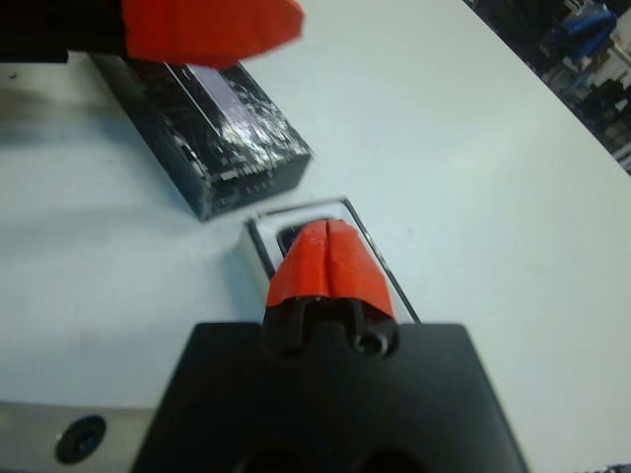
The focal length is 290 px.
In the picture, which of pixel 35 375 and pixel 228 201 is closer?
pixel 35 375

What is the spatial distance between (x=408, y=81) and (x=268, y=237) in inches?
9.69

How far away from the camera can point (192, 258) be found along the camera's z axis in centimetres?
11.3

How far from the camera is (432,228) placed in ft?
0.588

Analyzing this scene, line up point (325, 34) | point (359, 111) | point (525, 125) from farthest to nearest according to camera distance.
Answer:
1. point (525, 125)
2. point (325, 34)
3. point (359, 111)

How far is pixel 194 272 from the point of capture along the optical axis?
110 mm

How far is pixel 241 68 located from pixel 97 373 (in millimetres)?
139

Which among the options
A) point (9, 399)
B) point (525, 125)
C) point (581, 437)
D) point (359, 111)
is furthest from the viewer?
point (525, 125)

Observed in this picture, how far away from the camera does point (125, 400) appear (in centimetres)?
8.5

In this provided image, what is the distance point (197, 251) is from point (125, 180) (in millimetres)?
41

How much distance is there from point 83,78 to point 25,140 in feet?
0.144

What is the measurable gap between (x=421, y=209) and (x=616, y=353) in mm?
166

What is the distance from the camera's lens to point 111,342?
90 millimetres

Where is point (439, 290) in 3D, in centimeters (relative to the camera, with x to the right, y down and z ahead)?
(6.0, 1.8, 15.5)

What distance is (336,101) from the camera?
205mm

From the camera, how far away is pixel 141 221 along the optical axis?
0.367 feet

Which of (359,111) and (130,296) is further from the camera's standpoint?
(359,111)

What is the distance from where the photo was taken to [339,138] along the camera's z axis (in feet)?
0.611

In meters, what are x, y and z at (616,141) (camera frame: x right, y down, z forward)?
(2.842, -1.110, 2.784)

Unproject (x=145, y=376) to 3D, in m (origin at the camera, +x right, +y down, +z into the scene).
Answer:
(-0.055, 0.037, 0.089)

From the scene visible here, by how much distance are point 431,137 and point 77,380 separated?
0.835 feet

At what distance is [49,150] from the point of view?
0.111 metres

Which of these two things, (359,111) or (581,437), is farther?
(359,111)
